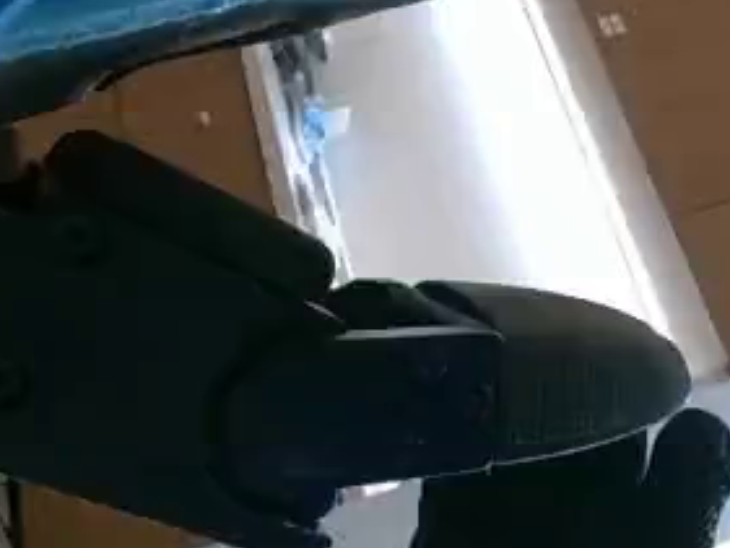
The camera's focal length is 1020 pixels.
depth reading for pixel (445, 141) (cm) = 229
pixel (323, 177) depth from viewpoint (cm) = 226
camera depth of pixel (674, 53) (cm) = 191
greater camera distance (pixel (614, 71), pixel (385, 170)) = pixel (385, 170)
